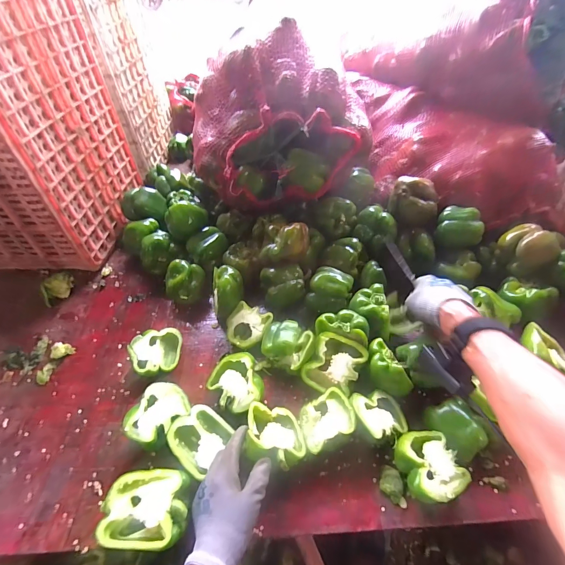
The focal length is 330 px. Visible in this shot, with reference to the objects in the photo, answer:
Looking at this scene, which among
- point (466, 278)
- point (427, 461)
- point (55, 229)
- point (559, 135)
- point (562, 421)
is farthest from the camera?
point (559, 135)

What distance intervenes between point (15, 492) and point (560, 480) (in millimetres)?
634

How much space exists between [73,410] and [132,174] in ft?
2.15

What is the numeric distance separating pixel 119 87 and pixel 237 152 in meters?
0.48

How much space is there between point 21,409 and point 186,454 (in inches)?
12.58

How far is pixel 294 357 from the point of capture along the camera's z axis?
1.757 feet

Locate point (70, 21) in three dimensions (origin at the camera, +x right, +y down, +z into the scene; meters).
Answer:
(-0.454, -0.558, 0.700)

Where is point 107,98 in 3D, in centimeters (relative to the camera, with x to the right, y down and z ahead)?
(-44.0, -46.2, 82.2)

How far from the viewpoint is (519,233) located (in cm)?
60.6

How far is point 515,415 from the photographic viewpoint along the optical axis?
30.2 cm

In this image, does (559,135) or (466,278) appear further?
(559,135)

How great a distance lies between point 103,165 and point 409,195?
706mm

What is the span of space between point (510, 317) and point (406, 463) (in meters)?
0.30

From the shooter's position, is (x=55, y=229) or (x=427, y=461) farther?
(x=55, y=229)

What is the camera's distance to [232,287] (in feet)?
1.95

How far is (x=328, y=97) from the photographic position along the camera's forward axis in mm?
588

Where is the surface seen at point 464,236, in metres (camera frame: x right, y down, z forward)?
(0.354, -0.089, 0.636)

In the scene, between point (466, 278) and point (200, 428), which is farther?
point (466, 278)

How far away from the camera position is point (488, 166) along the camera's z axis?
66.0 cm

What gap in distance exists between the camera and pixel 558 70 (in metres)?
0.66

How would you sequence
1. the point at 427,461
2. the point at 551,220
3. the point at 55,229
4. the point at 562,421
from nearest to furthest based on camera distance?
the point at 562,421 → the point at 427,461 → the point at 55,229 → the point at 551,220

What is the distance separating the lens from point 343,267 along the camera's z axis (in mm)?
631

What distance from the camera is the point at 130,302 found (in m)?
0.68
